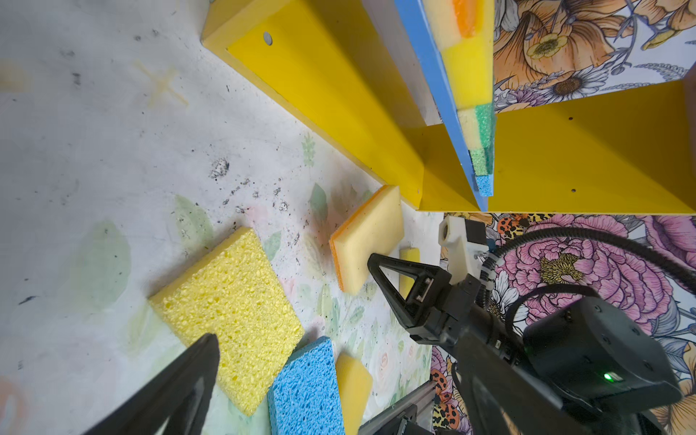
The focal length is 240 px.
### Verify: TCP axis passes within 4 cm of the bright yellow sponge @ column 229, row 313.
no

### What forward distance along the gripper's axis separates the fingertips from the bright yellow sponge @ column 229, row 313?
0.070 m

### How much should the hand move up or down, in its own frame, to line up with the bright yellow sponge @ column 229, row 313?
down 0.058 m

